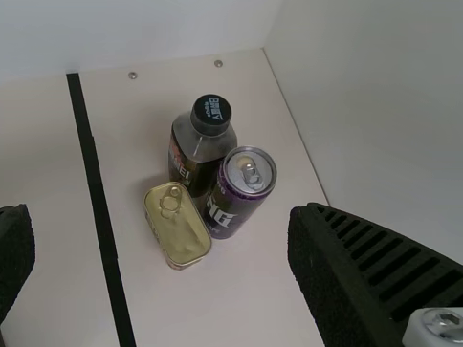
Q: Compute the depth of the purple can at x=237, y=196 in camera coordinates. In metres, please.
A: 0.367 metres
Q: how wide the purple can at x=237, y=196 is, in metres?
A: 0.054 metres
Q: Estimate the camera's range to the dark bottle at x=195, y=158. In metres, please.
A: 0.405 metres
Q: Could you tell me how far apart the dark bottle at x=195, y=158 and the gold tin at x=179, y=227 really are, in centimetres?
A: 9.1 centimetres
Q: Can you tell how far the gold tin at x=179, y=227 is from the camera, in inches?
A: 17.6 inches
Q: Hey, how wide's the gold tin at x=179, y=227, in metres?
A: 0.059 metres
